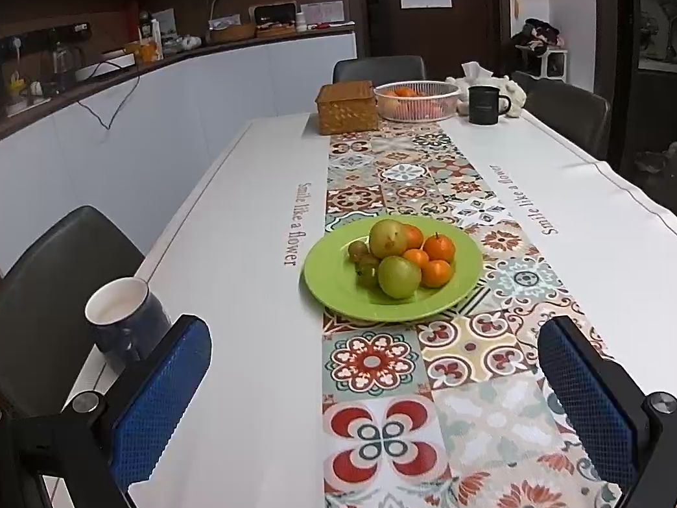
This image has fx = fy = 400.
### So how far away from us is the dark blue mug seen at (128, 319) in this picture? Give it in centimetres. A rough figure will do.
approx. 32 cm

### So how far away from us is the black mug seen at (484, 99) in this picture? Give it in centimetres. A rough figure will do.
approx. 102 cm

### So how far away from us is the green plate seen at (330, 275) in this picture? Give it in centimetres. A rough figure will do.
approx. 49 cm

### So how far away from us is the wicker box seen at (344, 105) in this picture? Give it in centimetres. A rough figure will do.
approx. 102 cm

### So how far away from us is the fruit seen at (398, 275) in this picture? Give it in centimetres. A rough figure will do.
approx. 43 cm

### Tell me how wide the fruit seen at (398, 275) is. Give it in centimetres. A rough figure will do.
approx. 5 cm

